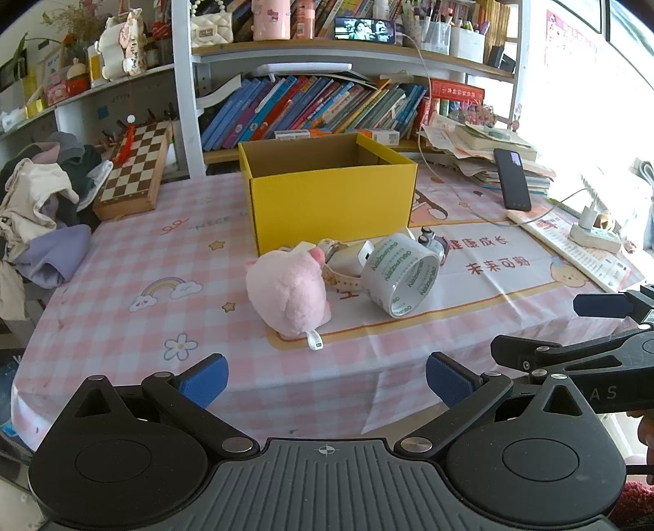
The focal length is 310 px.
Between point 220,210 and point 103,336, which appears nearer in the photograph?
point 103,336

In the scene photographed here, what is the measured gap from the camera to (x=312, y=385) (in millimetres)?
280

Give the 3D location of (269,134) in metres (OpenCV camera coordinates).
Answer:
(-0.157, -0.391, 0.740)

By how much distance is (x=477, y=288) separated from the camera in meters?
0.376

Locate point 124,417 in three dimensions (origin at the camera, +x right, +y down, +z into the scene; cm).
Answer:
(-5.4, 3.6, 6.1)

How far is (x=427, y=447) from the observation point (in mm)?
58

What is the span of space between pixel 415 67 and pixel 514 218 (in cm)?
62.9

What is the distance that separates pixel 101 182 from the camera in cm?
51.4

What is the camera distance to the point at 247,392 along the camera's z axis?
268mm

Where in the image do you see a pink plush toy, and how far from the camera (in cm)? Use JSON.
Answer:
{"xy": [288, 292], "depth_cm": 27.1}

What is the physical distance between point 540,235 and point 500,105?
601mm

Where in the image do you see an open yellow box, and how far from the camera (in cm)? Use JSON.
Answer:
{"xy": [331, 200], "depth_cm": 39.9}

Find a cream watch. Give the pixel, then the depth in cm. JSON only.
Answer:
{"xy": [343, 280], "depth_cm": 35.1}

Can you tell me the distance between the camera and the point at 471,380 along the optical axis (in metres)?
0.097

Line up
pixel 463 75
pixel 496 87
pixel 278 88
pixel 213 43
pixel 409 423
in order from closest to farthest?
pixel 409 423 → pixel 213 43 → pixel 278 88 → pixel 496 87 → pixel 463 75

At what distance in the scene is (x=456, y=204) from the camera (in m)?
0.581

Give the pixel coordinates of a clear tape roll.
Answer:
(403, 276)

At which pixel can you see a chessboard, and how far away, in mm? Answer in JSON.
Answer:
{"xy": [135, 172], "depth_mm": 538}

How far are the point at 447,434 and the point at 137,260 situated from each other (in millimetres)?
486

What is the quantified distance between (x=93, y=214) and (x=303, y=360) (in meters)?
0.564

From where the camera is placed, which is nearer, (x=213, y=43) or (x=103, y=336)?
(x=103, y=336)

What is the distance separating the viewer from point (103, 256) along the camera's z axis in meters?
0.425
